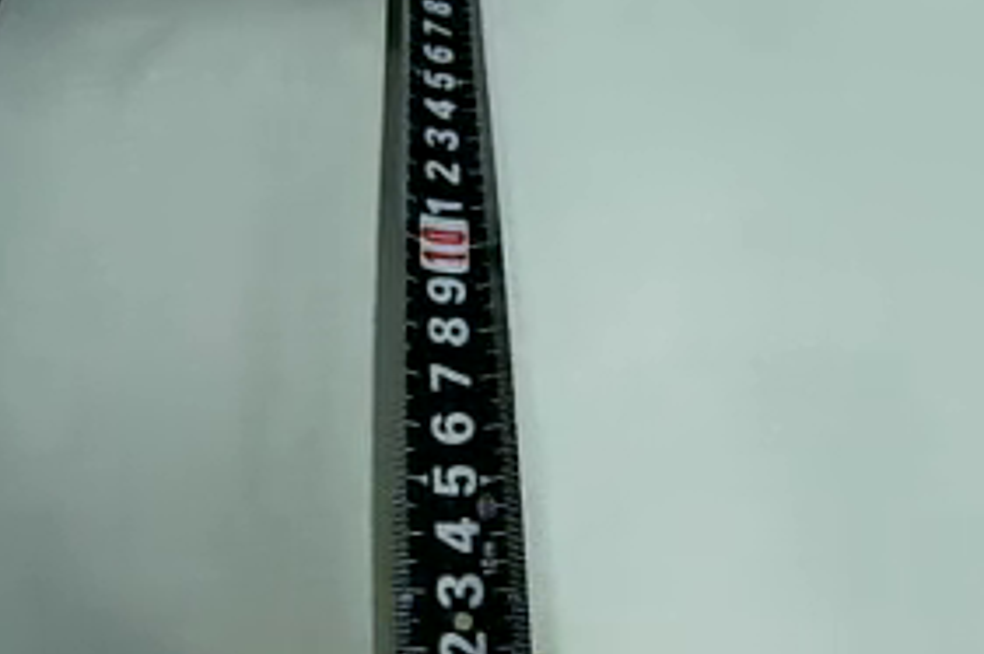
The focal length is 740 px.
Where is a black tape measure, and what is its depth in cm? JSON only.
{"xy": [456, 610], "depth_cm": 11.4}
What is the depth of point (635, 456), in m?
0.146
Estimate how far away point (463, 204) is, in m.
0.159
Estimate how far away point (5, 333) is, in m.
0.156
